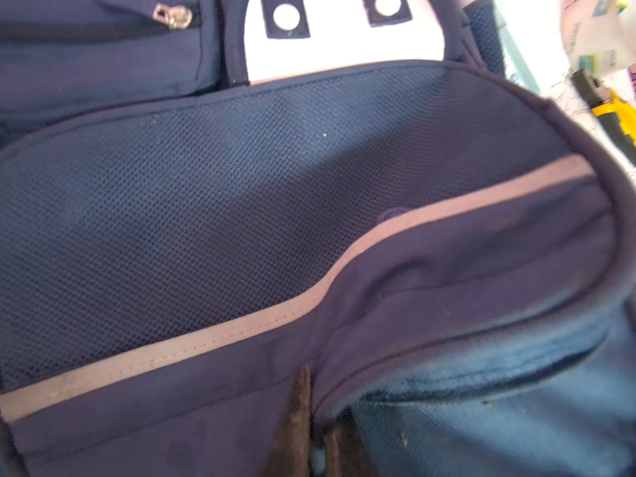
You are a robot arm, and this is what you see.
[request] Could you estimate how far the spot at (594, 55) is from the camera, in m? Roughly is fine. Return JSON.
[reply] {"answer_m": 0.33}
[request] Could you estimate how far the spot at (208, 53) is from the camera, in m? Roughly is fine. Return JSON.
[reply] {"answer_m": 0.13}
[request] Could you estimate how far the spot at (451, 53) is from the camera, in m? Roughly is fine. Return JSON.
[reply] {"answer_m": 0.14}
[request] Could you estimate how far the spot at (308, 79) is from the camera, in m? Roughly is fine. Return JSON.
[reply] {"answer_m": 0.12}
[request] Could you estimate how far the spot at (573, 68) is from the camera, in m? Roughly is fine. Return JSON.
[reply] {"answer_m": 0.35}
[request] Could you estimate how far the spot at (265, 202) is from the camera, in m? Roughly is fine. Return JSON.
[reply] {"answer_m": 0.11}
